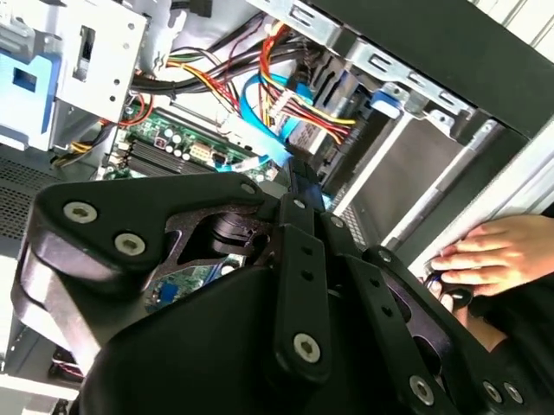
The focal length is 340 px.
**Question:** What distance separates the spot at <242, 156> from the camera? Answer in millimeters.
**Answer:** Maybe 373 millimeters.

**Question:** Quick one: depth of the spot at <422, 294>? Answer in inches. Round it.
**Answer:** 4 inches.

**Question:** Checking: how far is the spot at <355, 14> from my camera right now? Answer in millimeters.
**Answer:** It's 162 millimeters away.

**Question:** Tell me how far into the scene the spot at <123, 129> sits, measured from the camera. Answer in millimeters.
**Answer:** 345 millimeters, roughly.

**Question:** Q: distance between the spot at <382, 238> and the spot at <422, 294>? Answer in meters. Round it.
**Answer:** It's about 0.18 meters.

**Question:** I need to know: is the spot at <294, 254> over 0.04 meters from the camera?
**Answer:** yes

